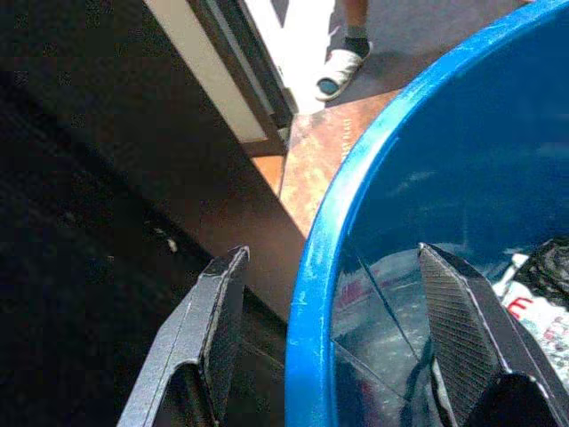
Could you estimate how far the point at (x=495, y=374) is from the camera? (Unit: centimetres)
approx. 6.7 cm
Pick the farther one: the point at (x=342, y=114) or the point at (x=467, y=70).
the point at (x=342, y=114)
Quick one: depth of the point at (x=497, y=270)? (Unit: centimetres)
approx. 27.8 cm
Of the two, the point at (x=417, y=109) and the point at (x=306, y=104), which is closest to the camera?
the point at (x=417, y=109)
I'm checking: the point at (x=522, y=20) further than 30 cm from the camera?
no
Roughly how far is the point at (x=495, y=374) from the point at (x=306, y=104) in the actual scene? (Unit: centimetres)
approx. 109.2 cm
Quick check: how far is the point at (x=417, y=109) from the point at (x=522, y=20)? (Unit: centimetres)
approx. 6.6 cm
